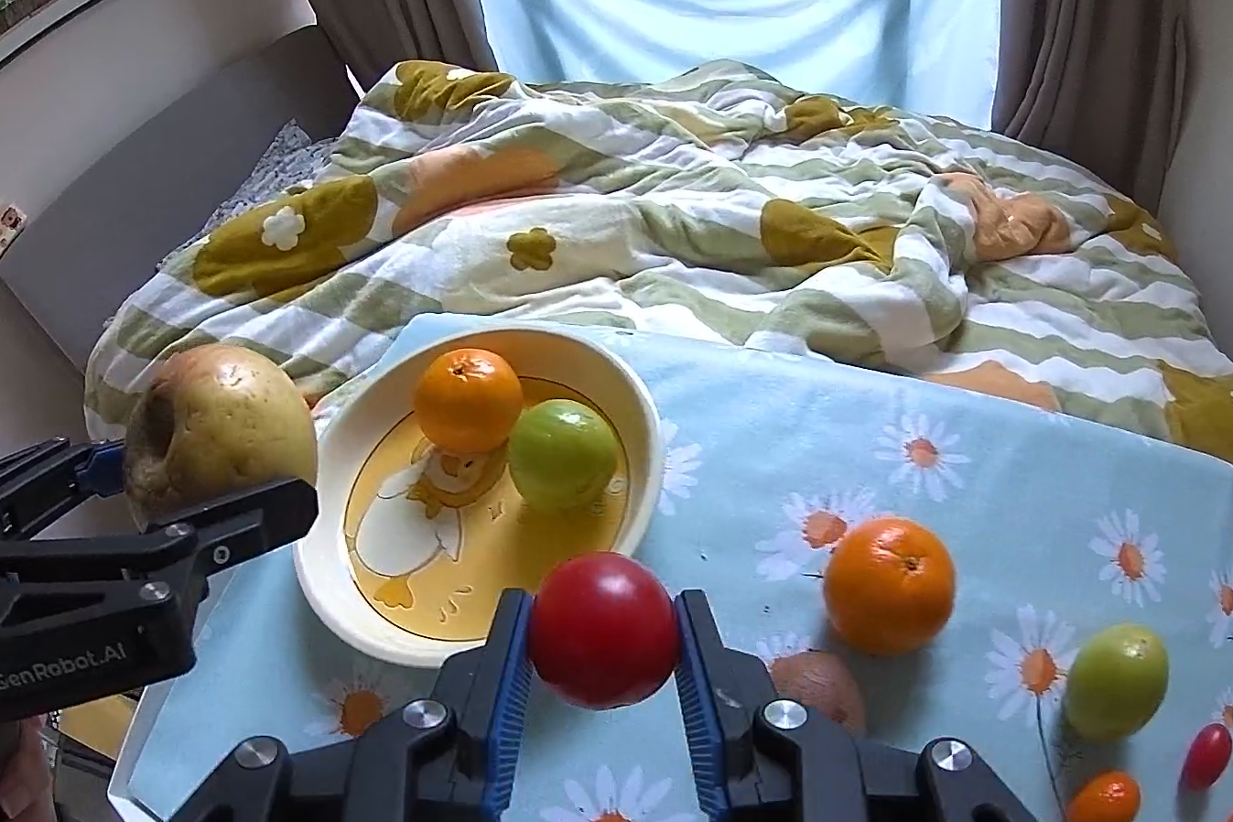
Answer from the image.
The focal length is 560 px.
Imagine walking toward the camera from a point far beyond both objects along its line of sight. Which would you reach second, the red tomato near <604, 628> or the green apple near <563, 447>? The red tomato.
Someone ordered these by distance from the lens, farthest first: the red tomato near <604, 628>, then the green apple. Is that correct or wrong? Wrong.
